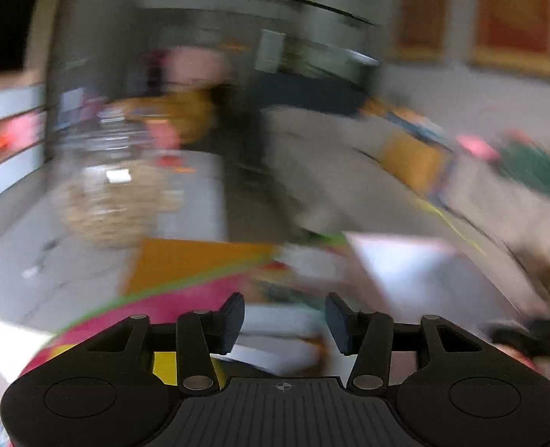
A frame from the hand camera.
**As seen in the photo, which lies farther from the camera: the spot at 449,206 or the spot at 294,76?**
the spot at 294,76

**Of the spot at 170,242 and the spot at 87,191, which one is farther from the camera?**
the spot at 87,191

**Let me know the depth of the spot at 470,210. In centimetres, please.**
approx. 105.4 centimetres

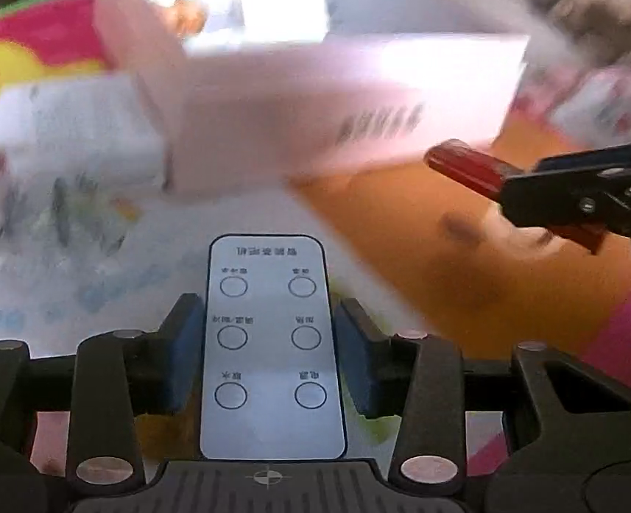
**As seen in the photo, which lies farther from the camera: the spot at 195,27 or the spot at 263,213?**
the spot at 195,27

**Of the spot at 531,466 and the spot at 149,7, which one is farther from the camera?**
the spot at 149,7

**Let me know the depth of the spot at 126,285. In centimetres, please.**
approx. 19.6 centimetres

